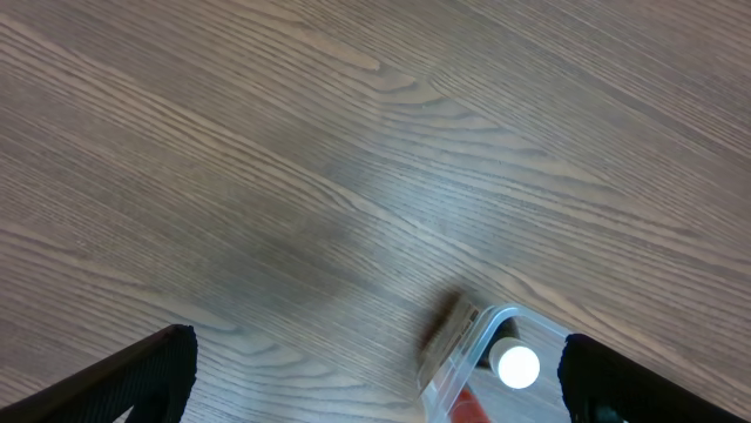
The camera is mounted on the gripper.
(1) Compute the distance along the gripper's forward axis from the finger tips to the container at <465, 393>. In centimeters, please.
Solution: Approximately 13.0 cm.
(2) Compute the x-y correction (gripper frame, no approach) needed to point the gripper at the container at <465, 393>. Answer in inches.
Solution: The alignment correction needed for the container at <465, 393> in the gripper frame is 2.7 in to the right and 7.1 in down.
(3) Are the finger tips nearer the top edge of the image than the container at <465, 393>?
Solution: Yes.
